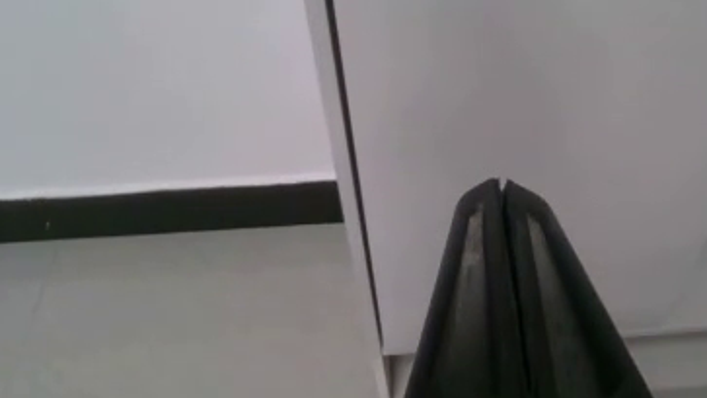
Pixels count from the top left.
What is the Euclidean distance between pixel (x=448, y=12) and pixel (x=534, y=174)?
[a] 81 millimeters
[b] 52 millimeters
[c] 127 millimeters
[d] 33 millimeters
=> c
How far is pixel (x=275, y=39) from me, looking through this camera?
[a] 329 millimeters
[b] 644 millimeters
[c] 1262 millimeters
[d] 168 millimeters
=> b
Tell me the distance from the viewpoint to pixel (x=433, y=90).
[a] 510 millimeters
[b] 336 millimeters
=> b
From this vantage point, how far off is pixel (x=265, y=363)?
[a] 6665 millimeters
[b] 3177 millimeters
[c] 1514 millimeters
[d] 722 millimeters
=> d
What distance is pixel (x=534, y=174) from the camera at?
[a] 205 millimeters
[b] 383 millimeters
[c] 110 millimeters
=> b
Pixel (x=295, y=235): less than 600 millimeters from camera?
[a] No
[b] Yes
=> a
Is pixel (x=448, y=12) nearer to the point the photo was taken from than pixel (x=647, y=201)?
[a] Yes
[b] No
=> a
